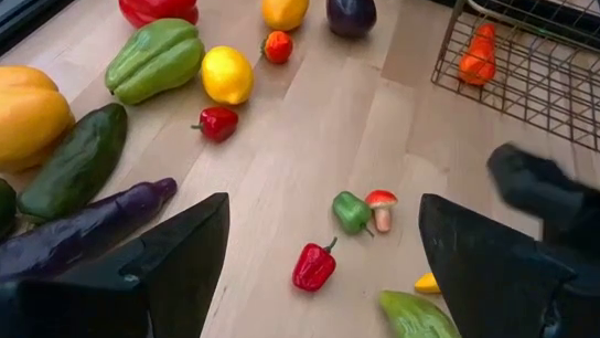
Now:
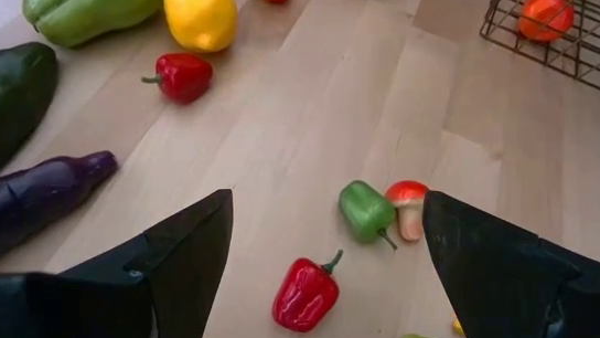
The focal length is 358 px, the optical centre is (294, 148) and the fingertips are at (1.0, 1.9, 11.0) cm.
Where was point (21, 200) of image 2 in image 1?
[125, 211]
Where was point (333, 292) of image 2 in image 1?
[332, 264]
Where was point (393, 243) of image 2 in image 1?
[371, 233]
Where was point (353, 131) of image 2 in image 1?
[340, 157]
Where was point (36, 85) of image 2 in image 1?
[118, 133]
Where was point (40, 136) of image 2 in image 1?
[121, 168]
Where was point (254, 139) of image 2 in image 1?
[270, 165]
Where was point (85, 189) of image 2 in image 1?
[159, 204]
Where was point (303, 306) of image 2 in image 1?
[312, 274]
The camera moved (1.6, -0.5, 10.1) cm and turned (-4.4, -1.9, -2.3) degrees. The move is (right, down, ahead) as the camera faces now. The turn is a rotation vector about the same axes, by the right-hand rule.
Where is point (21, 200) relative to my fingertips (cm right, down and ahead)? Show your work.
Match in image 1: (125, 211)
Lens distortion: small
With the camera's turn undone = (125, 211) rotated by (4.4, 1.9, 2.3) degrees = (139, 176)
Parallax in x = 139 − 21 = 118 px
Pixels from centre = 139 − 294 = -155 px
Depth = (focal length × move right − pixels from centre × move ahead) / parallax = (358 × 1.6 − (-155) × 10.1) / 118 = (572.8 − (-1565.5)) / 118 = 2138.3 / 118 = 18.1 cm
Right of the camera ≈ -14.0 cm
Down from the camera ≈ 2.7 cm
Offset = (right, down, depth) − fingertips = (-14.0, 2.7, 18.1) − (1.0, 1.9, 11.0) = (-15.0, 0.8, 7.1) cm
Between the fingers? no
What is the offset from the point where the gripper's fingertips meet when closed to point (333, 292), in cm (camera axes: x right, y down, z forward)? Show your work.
Match in image 1: (332, 264)
Lens distortion: small
With the camera's turn undone = (332, 264) rotated by (4.4, 1.9, 2.3) degrees = (339, 236)
Parallax in y = 236 − 292 = -56 px
Pixels from centre = 236 − 148 = 88 px
Depth = (focal length × move down − pixels from centre × move ahead) / parallax = (358 × (-0.5) − 88 × 10.1) / (-56) = (-179 − 888.8) / (-56) = -1067.8 / (-56) = 19.1 cm
Right of the camera = (x − centre x) × depth / focal length = (333 − 294) × 19.1 / 358 = 2.1 cm
Down from the camera = (y − centre y) × depth / focal length = (292 − 148) × 19.1 / 358 = 7.7 cm
Offset = (right, down, depth) − fingertips = (2.1, 7.7, 19.1) − (1.0, 1.9, 11.0) = (1.1, 5.8, 8.1) cm
Between the fingers? no
